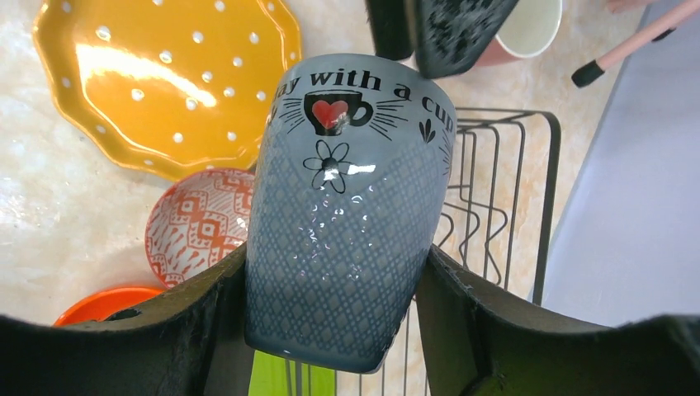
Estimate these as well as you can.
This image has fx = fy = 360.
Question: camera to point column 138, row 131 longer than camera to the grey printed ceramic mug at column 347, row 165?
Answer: Yes

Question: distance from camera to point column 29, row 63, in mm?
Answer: 266 millimetres

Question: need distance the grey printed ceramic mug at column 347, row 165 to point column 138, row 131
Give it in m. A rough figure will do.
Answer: 0.27 metres

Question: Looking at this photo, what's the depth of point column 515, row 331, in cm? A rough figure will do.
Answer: 6 centimetres

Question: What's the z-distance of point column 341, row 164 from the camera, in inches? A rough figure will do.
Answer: 4 inches

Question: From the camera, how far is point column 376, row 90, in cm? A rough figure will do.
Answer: 10 centimetres

